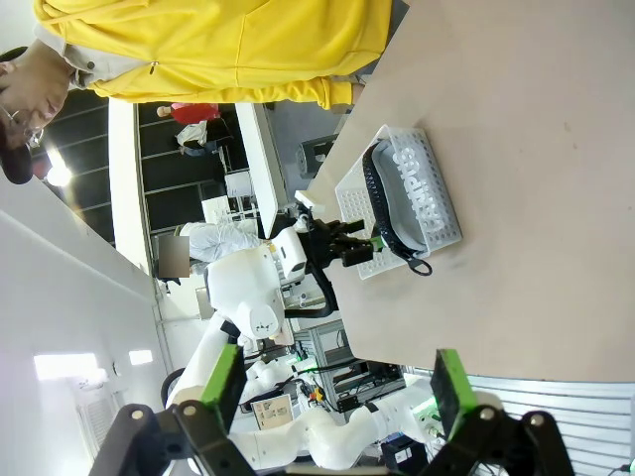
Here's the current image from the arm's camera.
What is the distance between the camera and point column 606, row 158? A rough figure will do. approximately 0.26 meters
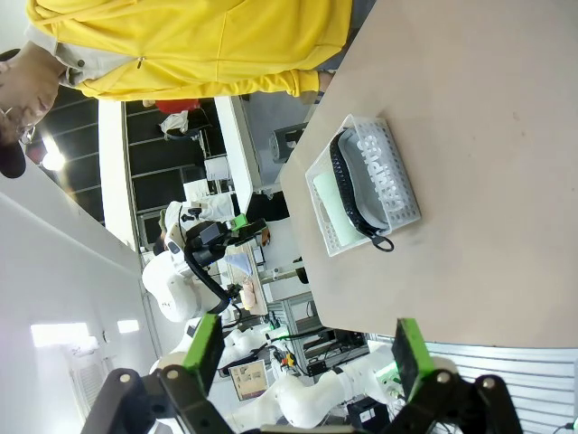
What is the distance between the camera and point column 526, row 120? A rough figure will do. approximately 0.29 meters
